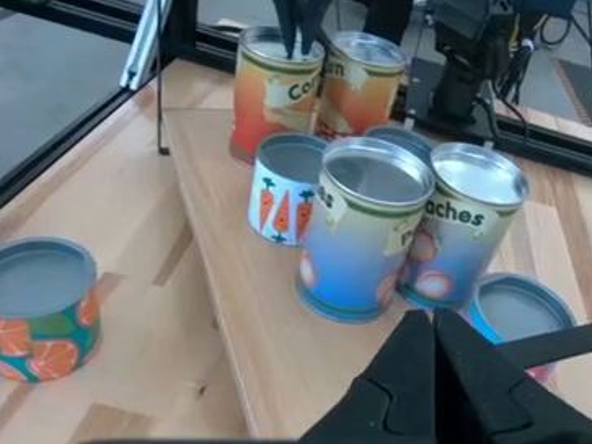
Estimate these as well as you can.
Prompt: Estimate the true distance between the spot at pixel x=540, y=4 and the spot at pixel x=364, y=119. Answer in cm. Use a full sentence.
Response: Going straight from the spot at pixel x=540, y=4 to the spot at pixel x=364, y=119 covers 74.9 centimeters.

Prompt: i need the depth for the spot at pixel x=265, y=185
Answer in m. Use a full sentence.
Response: Along the camera's viewing axis, the spot at pixel x=265, y=185 is 0.374 meters out.

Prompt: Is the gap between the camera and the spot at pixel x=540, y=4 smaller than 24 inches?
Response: nope

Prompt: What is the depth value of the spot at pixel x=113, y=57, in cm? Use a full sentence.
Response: The camera sees the spot at pixel x=113, y=57 at a depth of 246.1 centimeters.

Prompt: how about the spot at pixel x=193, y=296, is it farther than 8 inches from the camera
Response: yep

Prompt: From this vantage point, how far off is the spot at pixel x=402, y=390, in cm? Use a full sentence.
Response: From where the picture was taken, the spot at pixel x=402, y=390 is about 6.8 centimeters away.

